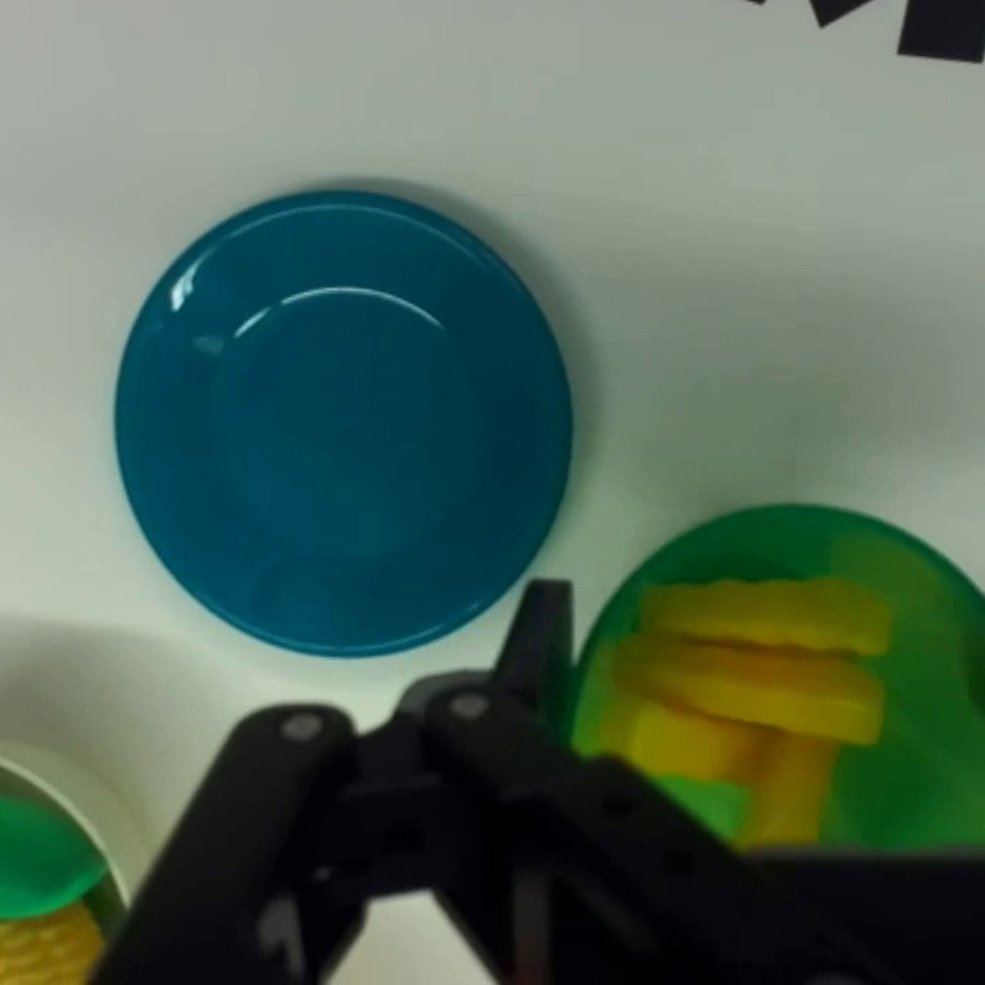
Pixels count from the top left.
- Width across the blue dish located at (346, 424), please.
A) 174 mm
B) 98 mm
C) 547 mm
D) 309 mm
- B) 98 mm
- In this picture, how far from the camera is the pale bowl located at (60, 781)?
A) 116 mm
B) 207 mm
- B) 207 mm
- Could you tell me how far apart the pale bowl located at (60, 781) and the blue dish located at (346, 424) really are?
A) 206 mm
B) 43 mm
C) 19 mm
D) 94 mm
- D) 94 mm
